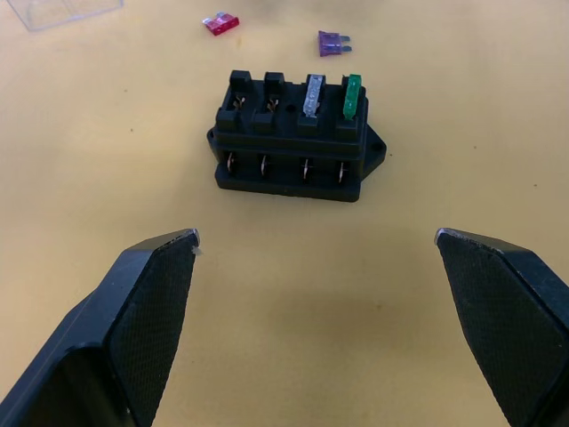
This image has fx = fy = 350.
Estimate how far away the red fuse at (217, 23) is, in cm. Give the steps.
Actual size ≈ 1.9 cm
Edges: (207, 29), (234, 16)
Size in pixels = √((234 - 207)² + (29 - 16)²) = 30 px
Distance from the camera = focal length · actual size / size in pixels = 350 · 1.9 / 30 = 22.2 cm
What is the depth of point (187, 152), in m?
0.170
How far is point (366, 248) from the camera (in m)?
0.134
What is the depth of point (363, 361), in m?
0.111
